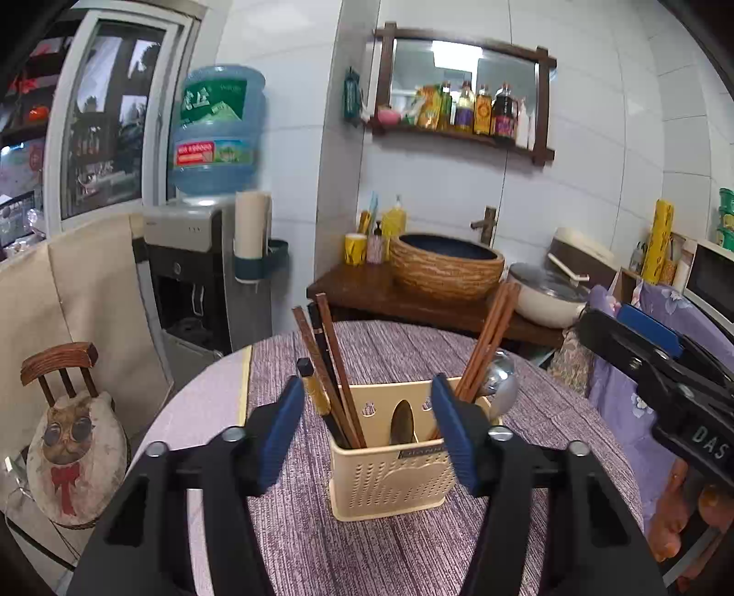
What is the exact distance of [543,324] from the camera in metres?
0.705

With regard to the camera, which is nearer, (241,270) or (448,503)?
(448,503)

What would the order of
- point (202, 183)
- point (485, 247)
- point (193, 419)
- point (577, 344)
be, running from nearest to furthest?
point (193, 419)
point (202, 183)
point (577, 344)
point (485, 247)

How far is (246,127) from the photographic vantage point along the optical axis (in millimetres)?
600

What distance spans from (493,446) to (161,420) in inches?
17.15

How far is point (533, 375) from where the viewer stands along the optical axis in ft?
1.680

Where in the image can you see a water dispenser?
[202, 274]

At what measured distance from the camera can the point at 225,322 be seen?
2.367 feet

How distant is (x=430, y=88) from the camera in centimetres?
80.7

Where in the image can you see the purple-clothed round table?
(367, 550)

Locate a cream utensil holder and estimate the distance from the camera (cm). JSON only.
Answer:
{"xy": [390, 477], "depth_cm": 20.2}

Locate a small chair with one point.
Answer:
(69, 413)

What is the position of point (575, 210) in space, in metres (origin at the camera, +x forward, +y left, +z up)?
(0.898, -0.881, 0.414)

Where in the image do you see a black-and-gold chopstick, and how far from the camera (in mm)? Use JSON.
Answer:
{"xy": [313, 388], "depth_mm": 150}

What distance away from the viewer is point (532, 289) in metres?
0.681

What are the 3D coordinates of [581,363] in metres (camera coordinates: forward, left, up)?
(0.668, -0.653, -0.172)

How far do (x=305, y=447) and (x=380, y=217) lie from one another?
3.229 ft

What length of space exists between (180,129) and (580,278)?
4.002 ft

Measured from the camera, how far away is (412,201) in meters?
1.080

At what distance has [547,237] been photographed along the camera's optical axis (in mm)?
985

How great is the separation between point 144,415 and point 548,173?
1.812m

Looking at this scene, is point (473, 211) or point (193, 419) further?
point (473, 211)
